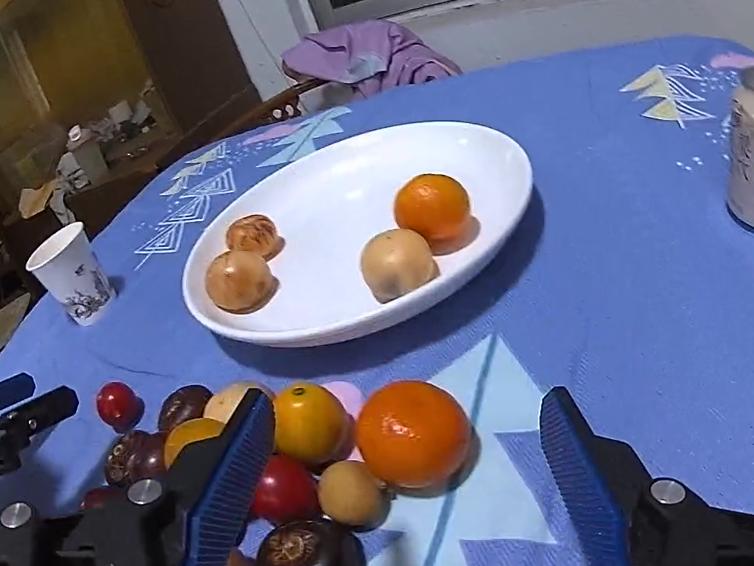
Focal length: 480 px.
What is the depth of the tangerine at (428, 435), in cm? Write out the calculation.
True size ≈ 4.5 cm
Endpoints: (355, 435), (470, 435)
Size in the image = 470 − 355 = 115 px
Depth = focal length × true size ÷ size in the image = 480 × 4.5 ÷ 115 = 18.8 cm
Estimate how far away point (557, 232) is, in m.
0.297
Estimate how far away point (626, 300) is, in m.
0.237
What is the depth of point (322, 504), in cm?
18.1
